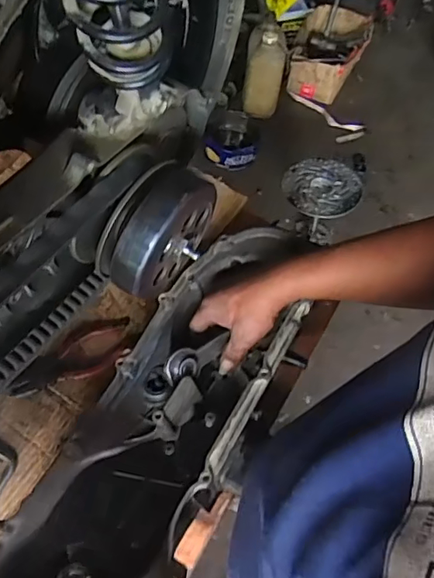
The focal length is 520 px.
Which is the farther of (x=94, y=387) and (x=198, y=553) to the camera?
(x=94, y=387)

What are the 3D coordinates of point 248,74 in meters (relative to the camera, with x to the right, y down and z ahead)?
(0.104, -0.719, 1.708)

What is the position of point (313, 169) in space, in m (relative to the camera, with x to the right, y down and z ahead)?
(0.267, -0.335, 1.450)

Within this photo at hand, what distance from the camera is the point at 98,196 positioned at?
1.247 feet

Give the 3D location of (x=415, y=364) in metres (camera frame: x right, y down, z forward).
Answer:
(0.115, 0.043, 0.314)

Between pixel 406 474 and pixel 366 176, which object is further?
pixel 366 176

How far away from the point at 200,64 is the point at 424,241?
0.350m

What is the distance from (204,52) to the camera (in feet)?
2.033

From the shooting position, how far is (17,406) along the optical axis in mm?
623

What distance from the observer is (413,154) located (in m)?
1.816

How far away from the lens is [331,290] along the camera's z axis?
21.33 inches

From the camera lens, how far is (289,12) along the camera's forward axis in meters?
1.949

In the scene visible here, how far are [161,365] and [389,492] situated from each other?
350mm

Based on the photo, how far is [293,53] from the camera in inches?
69.42

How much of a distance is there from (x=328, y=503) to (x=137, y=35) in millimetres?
307

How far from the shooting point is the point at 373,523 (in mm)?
291

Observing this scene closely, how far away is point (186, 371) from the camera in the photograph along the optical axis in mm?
571

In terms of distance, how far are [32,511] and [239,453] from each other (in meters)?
0.209

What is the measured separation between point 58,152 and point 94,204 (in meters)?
0.048

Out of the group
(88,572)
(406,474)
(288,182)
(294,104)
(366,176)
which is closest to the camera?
(406,474)

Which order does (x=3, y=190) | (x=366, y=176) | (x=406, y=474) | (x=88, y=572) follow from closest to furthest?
1. (x=406, y=474)
2. (x=3, y=190)
3. (x=88, y=572)
4. (x=366, y=176)

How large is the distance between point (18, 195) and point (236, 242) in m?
0.332

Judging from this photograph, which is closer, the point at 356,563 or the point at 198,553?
the point at 356,563
